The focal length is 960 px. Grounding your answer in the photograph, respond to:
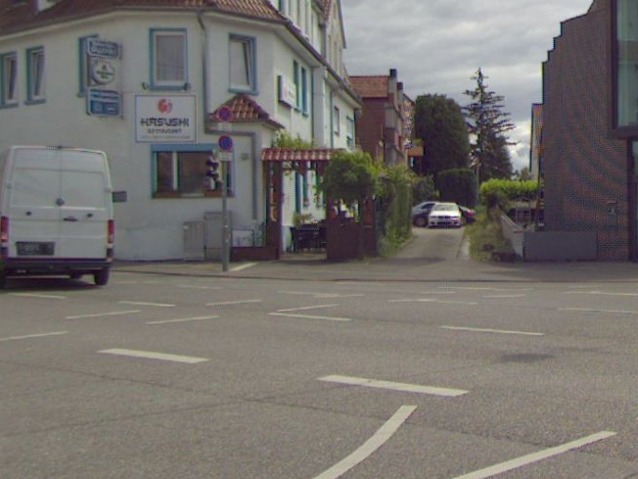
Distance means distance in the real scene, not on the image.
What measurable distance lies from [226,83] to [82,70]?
16.2 feet

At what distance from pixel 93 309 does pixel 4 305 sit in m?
1.74

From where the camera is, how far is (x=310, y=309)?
42.5ft

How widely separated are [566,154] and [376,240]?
22.0 feet

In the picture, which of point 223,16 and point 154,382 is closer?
point 154,382

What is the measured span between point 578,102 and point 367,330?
21312mm

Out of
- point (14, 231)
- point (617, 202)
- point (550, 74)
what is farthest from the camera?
point (550, 74)

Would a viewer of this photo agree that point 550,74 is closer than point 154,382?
No

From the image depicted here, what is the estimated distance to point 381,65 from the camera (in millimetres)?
72475

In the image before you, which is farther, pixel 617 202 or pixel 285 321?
pixel 617 202

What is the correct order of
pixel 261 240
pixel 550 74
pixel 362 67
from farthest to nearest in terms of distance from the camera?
pixel 362 67, pixel 550 74, pixel 261 240

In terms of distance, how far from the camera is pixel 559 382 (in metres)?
7.39

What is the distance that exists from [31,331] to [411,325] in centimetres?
416

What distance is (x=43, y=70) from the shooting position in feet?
112

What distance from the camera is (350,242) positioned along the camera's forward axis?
30245 mm

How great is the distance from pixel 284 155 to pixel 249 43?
4.01 meters

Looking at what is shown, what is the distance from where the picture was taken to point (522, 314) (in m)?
11.5

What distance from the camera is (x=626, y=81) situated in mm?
38027

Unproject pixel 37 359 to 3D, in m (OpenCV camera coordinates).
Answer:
(-2.40, 1.02, 9.32)

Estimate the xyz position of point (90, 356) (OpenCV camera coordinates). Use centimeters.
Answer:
(-202, 102, 955)

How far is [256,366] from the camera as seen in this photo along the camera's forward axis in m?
8.66

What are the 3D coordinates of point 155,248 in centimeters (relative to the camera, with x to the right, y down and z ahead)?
(-473, 24, 3099)

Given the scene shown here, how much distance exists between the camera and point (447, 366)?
8326 mm
